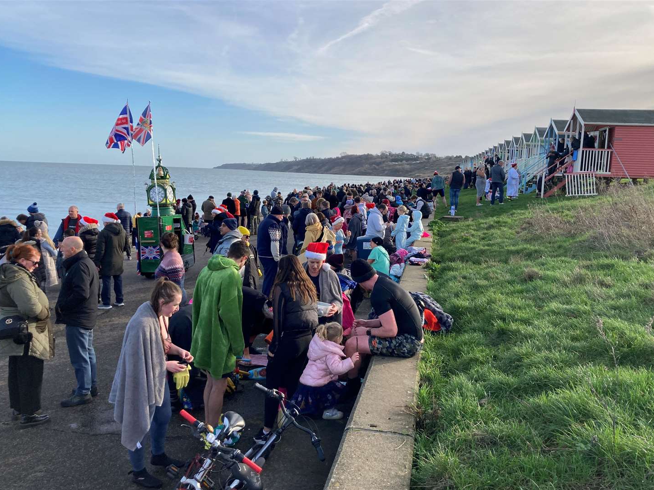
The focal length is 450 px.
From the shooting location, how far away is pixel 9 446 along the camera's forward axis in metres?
4.19

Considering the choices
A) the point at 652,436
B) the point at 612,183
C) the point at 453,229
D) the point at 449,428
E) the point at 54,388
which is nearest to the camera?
the point at 652,436

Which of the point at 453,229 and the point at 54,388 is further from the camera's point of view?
the point at 453,229

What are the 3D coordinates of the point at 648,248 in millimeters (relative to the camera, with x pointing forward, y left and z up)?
(8728, -6216, -76)

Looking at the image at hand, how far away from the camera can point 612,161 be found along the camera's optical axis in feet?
69.9

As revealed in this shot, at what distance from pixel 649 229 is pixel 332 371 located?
8.97 m

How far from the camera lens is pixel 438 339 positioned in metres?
5.83

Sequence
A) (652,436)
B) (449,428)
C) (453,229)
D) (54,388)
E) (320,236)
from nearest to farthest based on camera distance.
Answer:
(652,436)
(449,428)
(54,388)
(320,236)
(453,229)

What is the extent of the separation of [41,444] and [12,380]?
76cm

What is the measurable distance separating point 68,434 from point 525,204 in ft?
61.1

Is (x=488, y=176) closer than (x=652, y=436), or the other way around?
(x=652, y=436)

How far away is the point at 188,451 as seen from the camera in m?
4.14

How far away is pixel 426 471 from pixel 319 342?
5.03ft

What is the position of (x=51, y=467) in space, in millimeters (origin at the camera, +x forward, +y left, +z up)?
(3879, 2353, -1897)

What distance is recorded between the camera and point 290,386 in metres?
4.56

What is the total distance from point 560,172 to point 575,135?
157 inches

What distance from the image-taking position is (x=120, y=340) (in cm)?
683

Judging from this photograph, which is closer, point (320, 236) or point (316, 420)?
point (316, 420)

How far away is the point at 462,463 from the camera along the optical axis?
321 centimetres

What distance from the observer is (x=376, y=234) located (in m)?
10.2

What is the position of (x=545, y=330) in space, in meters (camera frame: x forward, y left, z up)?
(5.37, -2.60, -1.02)

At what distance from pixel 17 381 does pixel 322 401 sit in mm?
3031

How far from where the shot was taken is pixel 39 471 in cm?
382
